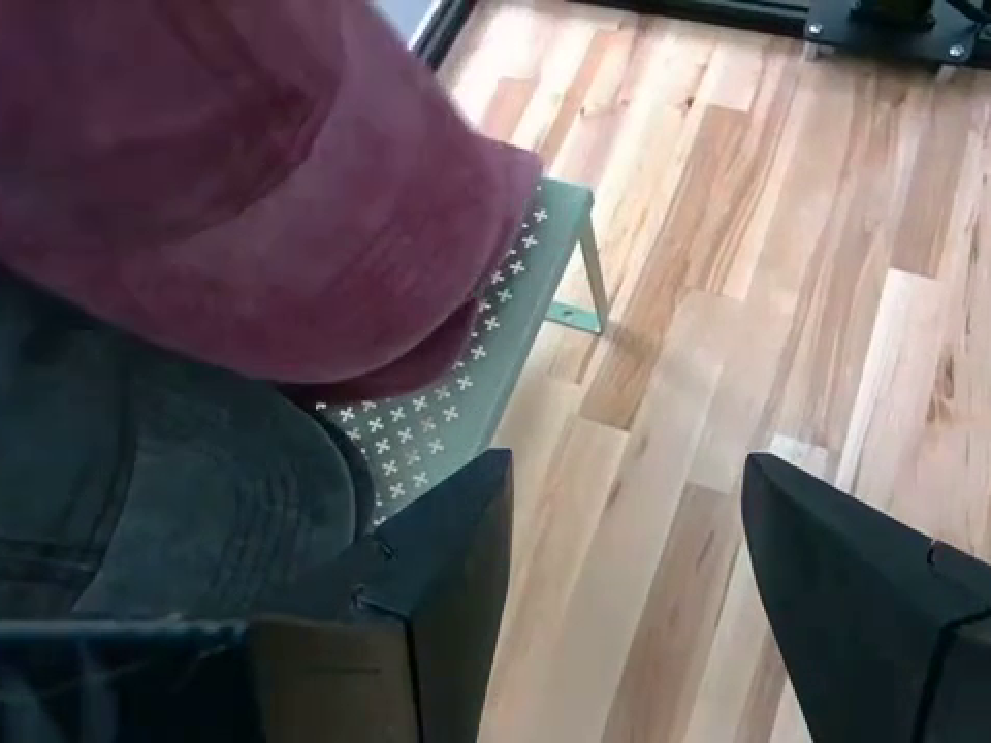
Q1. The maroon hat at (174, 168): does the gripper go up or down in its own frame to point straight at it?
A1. It's up.

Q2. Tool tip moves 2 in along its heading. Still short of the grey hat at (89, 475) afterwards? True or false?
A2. true

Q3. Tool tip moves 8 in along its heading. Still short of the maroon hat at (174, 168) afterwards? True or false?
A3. false

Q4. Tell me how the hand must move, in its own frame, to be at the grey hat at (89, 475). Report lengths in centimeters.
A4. You'd move 16.1 cm to the left, 4.5 cm down and 8.8 cm forward.

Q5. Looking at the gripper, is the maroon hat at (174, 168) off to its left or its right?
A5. The answer is left.

